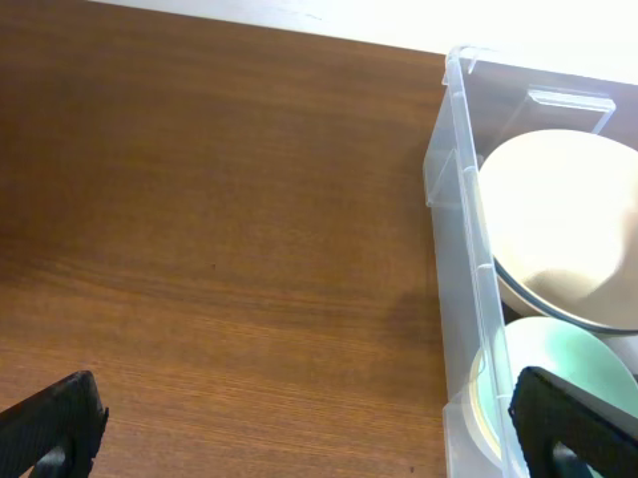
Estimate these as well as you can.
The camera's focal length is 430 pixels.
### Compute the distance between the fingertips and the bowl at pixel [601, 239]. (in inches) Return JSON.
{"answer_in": 17.6}

